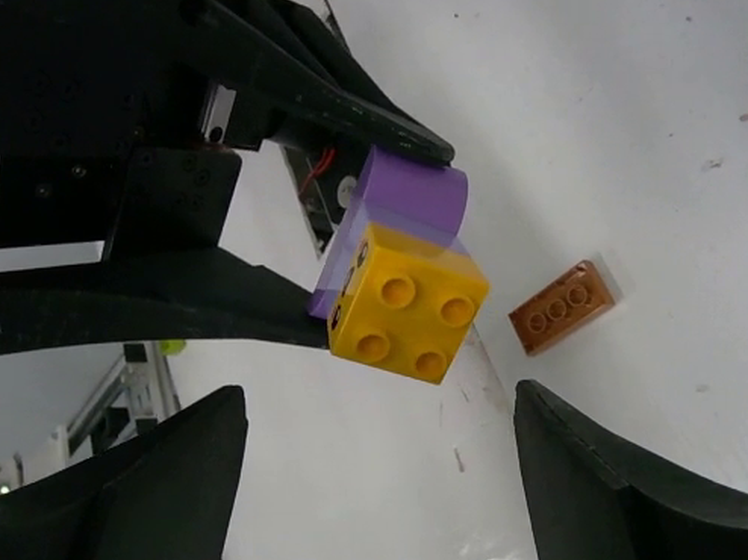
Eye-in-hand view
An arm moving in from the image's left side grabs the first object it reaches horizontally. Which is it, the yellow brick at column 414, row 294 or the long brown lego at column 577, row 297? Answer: The yellow brick
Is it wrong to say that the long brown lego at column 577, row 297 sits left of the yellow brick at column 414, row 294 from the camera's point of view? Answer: Yes
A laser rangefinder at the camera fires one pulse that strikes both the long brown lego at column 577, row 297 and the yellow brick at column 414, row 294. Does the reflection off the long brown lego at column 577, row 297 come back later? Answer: Yes
